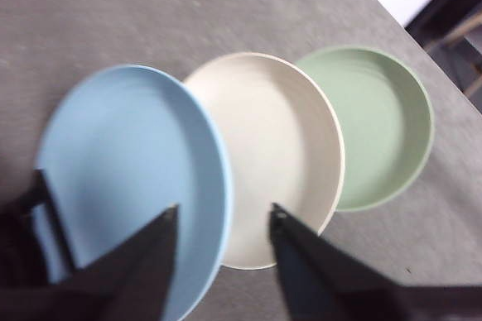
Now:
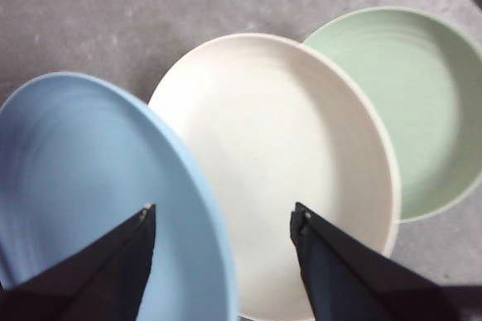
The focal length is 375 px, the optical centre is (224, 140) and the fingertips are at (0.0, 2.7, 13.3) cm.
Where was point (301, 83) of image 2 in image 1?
[284, 90]
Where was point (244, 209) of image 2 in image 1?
[235, 190]
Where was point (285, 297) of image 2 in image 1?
[258, 251]
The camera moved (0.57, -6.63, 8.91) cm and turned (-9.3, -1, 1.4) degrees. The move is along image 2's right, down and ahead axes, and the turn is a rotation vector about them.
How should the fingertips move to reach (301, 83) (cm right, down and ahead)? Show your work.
Same point in image 1: (284, 90)
Lens distortion: small
Without the rotation = (284, 90) rotated by (9.3, 1, -1.4) degrees = (291, 24)
Parallax in y = 24 − 83 = -59 px
Pixels from centre = 24 − 140 = -116 px
Depth = (focal length × move down − pixels from centre × move ahead) / parallax = (375 × (-6.63) − (-116) × 8.91) / (-59) = (-2486.25 − (-1033.56)) / (-59) = -1452.69 / (-59) = 24.6 cm
Right of the camera = (x − centre x) × depth / focal length = (301 − 224) × 24.6 / 375 = 5.1 cm
Down from the camera = (y − centre y) × depth / focal length = (83 − 140) × 24.6 / 375 = -3.7 cm
From the fingertips = (right, down, depth) − fingertips = (5.1, -3.7, 24.6) − (0.0, 2.7, 13.3) = (5.1, -6.4, 11.3) cm
Is that point where the fingertips would close? no
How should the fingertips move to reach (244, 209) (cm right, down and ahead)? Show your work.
Same point in image 1: (235, 190)
Lens distortion: small
Without the rotation = (235, 190) rotated by (9.3, 1, -1.4) degrees = (242, 128)
Parallax in y = 128 − 209 = -81 px
Pixels from centre = 128 − 140 = -12 px
Depth = (focal length × move down − pixels from centre × move ahead) / parallax = (375 × (-6.63) − (-12) × 8.91) / (-81) = (-2486.25 − (-106.92)) / (-81) = -2379.33 / (-81) = 29.4 cm
Right of the camera = (x − centre x) × depth / focal length = (244 − 224) × 29.4 / 375 = 1.6 cm
Down from the camera = (y − centre y) × depth / focal length = (209 − 140) × 29.4 / 375 = 5.4 cm
From the fingertips = (right, down, depth) − fingertips = (1.6, 5.4, 29.4) − (0.0, 2.7, 13.3) = (1.6, 2.7, 16.1) cm
Is that point where the fingertips would close? no
